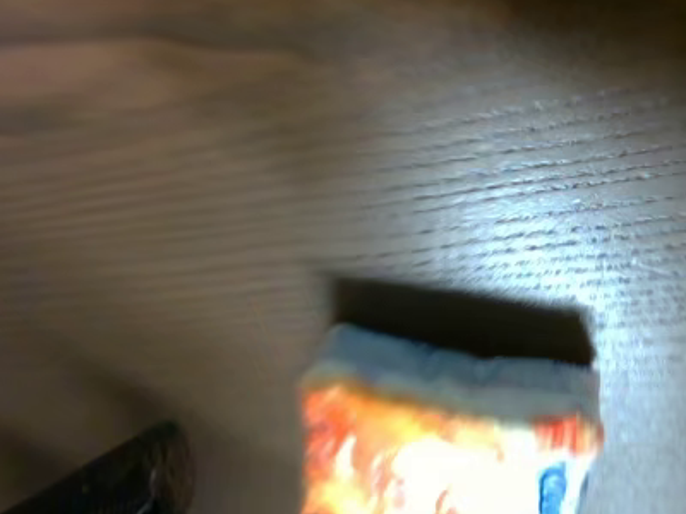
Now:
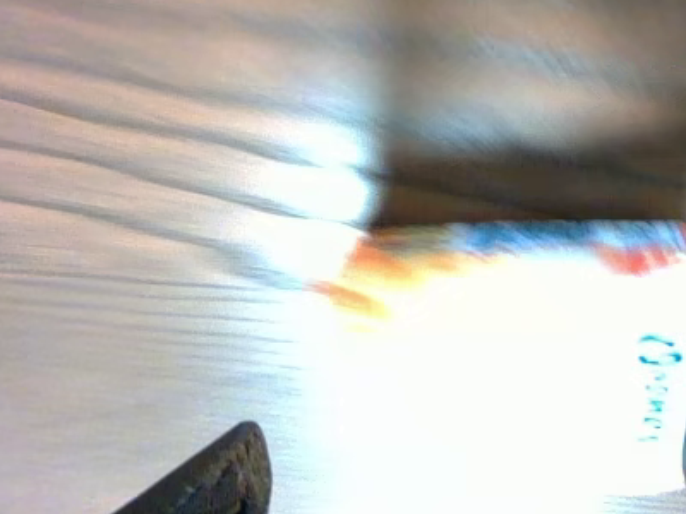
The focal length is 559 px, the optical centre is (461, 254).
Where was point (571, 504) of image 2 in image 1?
out of view
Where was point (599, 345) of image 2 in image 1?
out of view
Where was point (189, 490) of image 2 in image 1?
on the gripper
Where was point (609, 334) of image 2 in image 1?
out of view
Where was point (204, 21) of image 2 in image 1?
out of view
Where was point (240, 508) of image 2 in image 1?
on the gripper
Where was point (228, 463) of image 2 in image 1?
on the gripper
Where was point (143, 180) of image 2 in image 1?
out of view
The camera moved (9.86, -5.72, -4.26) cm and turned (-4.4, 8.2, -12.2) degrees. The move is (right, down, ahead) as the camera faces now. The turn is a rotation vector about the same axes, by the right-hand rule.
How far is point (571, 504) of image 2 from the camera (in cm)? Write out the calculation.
Same point in image 1: out of view, so can't triangulate
Depth ≈ 17.8 cm
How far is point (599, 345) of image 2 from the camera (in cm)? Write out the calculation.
Same point in image 1: out of view, so can't triangulate
Depth ≈ 10.3 cm
